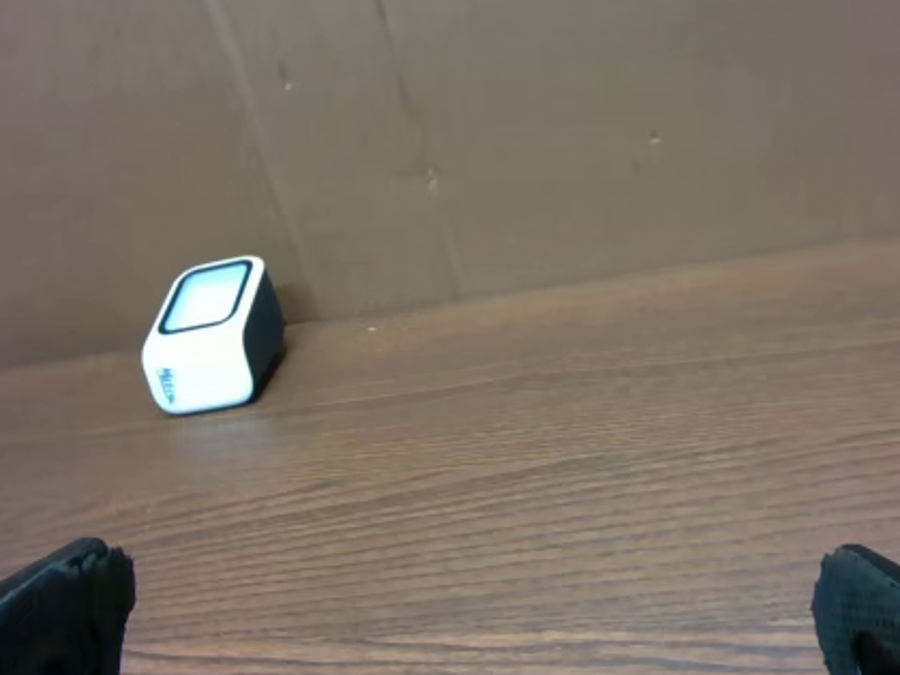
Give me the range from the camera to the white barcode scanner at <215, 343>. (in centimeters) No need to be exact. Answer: 55 centimeters
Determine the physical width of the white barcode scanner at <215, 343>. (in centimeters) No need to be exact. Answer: 11 centimeters
